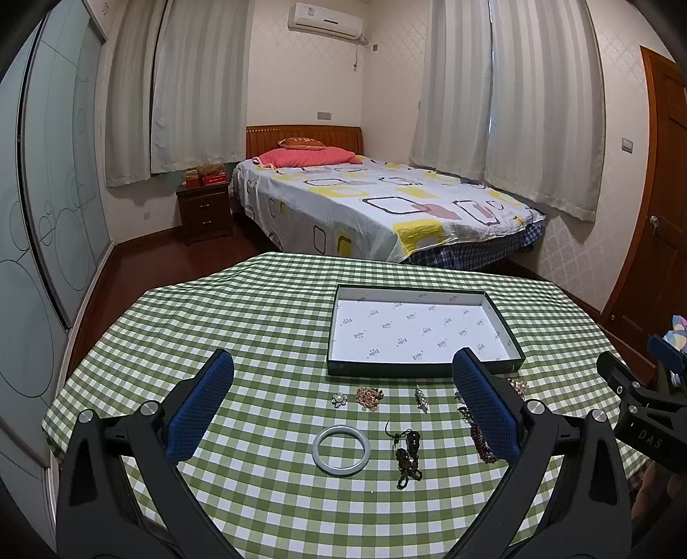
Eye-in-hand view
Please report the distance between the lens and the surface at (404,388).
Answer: Its depth is about 1.2 feet.
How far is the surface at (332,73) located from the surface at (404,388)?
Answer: That's roughly 10.2 feet.
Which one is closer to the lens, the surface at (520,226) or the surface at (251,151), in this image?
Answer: Pretty sure it's the surface at (520,226).
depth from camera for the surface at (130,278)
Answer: Close to 4.8 feet.
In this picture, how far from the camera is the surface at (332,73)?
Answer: About 7.6 feet from the camera.
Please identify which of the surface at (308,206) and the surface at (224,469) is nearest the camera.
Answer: The nearer one is the surface at (224,469).
